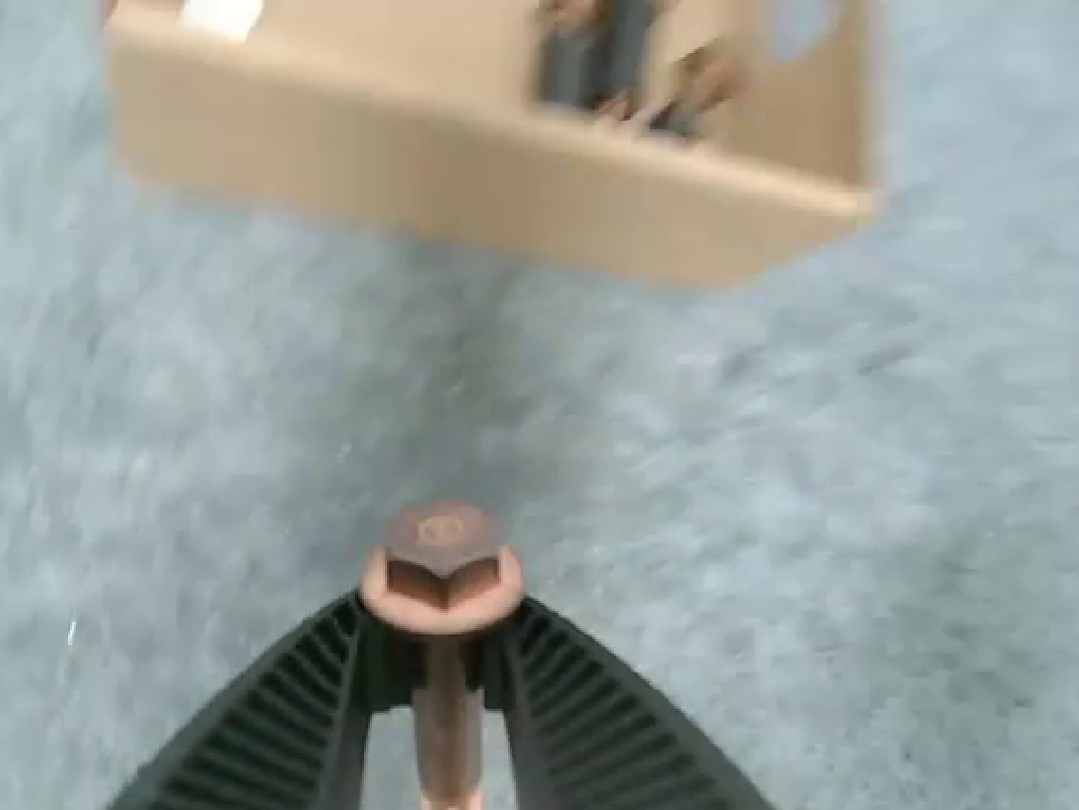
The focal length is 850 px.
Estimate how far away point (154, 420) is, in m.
0.221
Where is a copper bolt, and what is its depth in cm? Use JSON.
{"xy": [444, 577], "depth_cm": 10.5}
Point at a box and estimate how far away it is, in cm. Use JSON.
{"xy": [361, 112], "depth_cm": 18.3}
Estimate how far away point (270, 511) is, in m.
0.229
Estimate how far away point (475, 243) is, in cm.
25.0
